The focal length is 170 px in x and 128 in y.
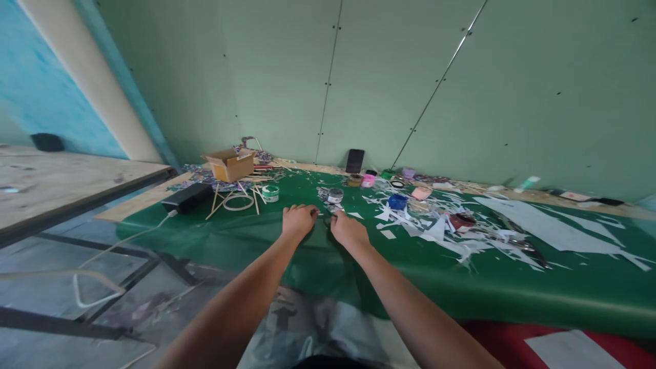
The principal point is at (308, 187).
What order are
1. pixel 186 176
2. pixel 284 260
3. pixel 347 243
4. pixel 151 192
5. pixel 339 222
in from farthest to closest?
pixel 186 176 → pixel 151 192 → pixel 339 222 → pixel 347 243 → pixel 284 260

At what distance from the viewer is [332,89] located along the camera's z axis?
0.66m

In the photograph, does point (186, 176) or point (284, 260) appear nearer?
point (284, 260)

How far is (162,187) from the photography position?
0.59 m

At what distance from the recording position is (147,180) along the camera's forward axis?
2.209 ft

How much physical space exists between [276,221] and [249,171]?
0.34 metres

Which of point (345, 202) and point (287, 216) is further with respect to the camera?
point (345, 202)

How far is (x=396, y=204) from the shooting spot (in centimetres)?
55.9

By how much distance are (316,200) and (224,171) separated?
0.35 meters

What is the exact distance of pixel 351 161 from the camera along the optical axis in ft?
2.69

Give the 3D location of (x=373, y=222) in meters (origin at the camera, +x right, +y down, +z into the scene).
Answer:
(0.192, 0.136, 0.491)

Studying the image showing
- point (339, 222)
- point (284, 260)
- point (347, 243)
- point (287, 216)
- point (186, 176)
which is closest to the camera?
point (284, 260)

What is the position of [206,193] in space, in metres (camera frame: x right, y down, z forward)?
(-0.334, 0.024, 0.543)

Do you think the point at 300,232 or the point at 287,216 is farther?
the point at 287,216

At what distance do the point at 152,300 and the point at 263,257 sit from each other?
40.79 inches

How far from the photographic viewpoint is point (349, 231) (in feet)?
1.19

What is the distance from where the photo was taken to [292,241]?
0.34m

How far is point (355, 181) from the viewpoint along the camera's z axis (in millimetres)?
673

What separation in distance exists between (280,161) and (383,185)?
524 millimetres

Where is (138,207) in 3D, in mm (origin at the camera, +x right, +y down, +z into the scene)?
(-487, 73, 476)

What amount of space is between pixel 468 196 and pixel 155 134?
154.2 centimetres

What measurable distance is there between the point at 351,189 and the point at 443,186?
46.4 cm

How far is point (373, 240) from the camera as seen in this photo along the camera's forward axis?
0.43 meters
